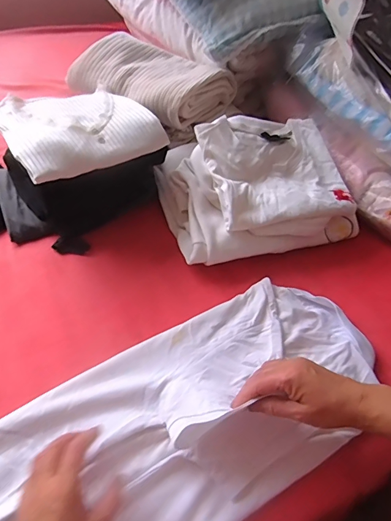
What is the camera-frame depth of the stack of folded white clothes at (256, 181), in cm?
70.1
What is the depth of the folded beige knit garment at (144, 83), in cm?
80.1
